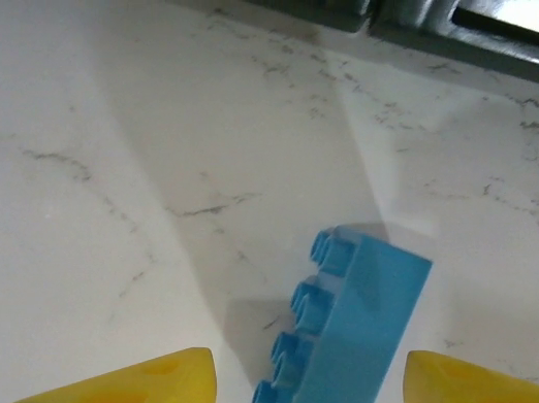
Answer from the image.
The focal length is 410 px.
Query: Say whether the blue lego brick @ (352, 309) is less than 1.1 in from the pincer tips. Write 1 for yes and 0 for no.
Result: 1
